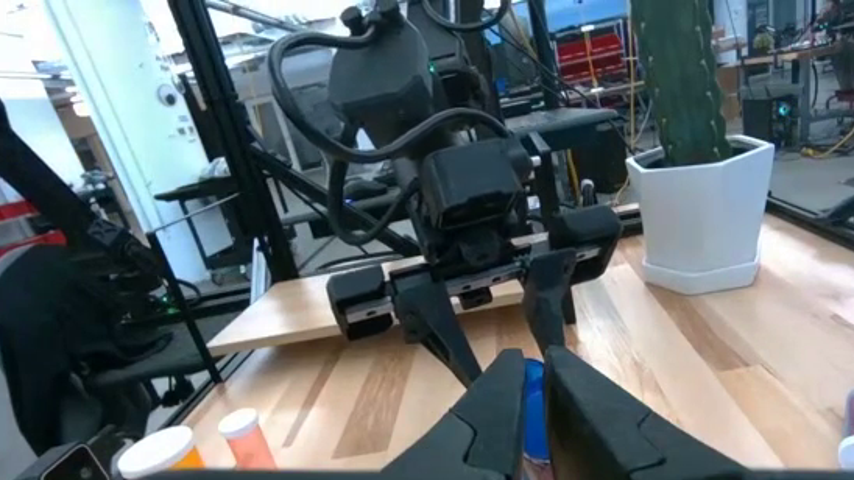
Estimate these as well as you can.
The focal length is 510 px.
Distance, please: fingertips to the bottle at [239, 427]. Around 336 mm.
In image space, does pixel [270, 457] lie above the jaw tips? No.
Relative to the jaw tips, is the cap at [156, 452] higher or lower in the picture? Lower.
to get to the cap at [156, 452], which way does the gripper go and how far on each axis 240 mm to the left, 178 mm down, 189 mm forward.
